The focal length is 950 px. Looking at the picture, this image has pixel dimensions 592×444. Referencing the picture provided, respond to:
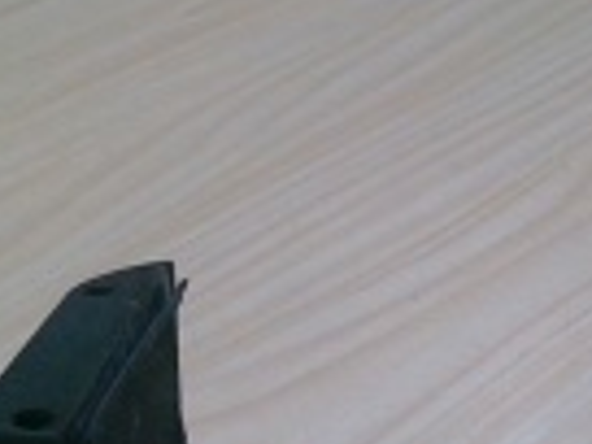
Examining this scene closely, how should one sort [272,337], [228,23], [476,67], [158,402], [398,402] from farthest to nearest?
[228,23], [476,67], [272,337], [398,402], [158,402]

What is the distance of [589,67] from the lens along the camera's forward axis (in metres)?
0.32

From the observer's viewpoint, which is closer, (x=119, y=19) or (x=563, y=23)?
(x=563, y=23)

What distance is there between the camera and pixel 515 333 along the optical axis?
236 millimetres

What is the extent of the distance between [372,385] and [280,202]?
0.249ft

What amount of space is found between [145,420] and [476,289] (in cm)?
17.1

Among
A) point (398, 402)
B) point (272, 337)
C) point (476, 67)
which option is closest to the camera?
point (398, 402)

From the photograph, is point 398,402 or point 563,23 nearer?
point 398,402

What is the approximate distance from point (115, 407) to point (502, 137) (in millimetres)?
234

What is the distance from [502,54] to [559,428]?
0.519 feet

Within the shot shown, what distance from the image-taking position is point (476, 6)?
13.95 inches

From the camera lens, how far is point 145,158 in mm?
309

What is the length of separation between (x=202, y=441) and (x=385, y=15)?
0.19 metres

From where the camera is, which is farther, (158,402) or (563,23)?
(563,23)

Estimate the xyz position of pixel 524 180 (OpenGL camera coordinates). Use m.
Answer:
(0.068, 0.012, -0.278)

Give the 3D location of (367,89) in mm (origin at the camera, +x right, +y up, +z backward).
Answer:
(25, 44, -323)

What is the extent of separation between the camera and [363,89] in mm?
323

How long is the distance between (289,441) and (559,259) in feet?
0.30

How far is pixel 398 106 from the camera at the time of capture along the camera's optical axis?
314 millimetres

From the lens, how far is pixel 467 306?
244 mm

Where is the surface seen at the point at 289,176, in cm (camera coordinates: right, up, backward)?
(-0.1, 1.3, -29.4)

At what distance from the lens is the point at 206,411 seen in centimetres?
22.9

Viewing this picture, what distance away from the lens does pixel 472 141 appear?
0.969ft
